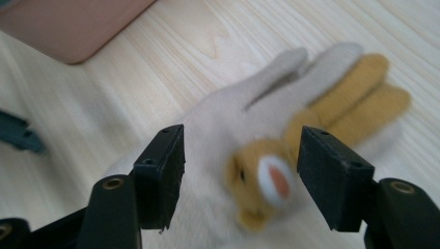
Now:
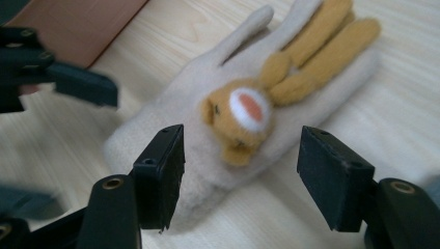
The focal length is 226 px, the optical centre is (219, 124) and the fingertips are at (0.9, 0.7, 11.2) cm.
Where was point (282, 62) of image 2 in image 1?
[310, 121]
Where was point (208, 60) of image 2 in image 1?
[232, 101]
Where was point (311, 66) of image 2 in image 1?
[337, 128]
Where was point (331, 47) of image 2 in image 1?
[359, 112]
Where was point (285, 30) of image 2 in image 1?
[317, 83]
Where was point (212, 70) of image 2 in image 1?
[235, 113]
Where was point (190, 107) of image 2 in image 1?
[209, 155]
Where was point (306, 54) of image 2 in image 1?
[334, 115]
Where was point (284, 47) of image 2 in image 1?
[313, 102]
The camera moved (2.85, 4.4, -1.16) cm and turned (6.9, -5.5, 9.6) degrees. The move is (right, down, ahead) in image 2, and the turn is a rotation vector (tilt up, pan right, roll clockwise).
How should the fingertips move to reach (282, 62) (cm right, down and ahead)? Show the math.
Match in image 1: (310, 121)
Lens distortion: small
With the camera's turn undone = (310, 121) rotated by (-6.9, 5.5, -9.6) degrees = (337, 131)
Shift in y = 131 - 62 = 69 px
Pixels from centre = 131 - 124 = 7 px
Depth = (focal length * move down - pixels from centre * move ahead) / shift = (226 * 4.4 - 7 * (-1.16)) / 69 = (994.4 - (-8.12)) / 69 = 1002.52 / 69 = 14.5 cm
Right of the camera = (x - centre x) * depth / focal length = (282 - 219) * 14.5 / 226 = 4.0 cm
Down from the camera = (y - centre y) * depth / focal length = (62 - 124) * 14.5 / 226 = -4.0 cm
From the fingertips = (right, down, depth) - fingertips = (4.0, -4.0, 14.5) - (0.9, 0.7, 11.2) = (3.1, -4.7, 3.3) cm
Between the fingers? no
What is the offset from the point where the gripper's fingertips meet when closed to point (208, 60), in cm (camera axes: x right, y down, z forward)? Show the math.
Match in image 1: (232, 101)
Lens distortion: small
With the camera's turn undone = (232, 101) rotated by (-6.9, 5.5, -9.6) degrees = (252, 124)
Shift in y = 124 - 60 = 64 px
Pixels from centre = 124 - 124 = 0 px
Depth = (focal length * move down - pixels from centre * move ahead) / shift = (226 * 4.4 - 0 * (-1.16)) / 64 = (994.4 - 0) / 64 = 994.4 / 64 = 15.5 cm
Right of the camera = (x - centre x) * depth / focal length = (208 - 219) * 15.5 / 226 = -0.8 cm
Down from the camera = (y - centre y) * depth / focal length = (60 - 124) * 15.5 / 226 = -4.4 cm
From the fingertips = (right, down, depth) - fingertips = (-0.8, -4.4, 15.5) - (0.9, 0.7, 11.2) = (-1.7, -5.1, 4.3) cm
Between the fingers? no
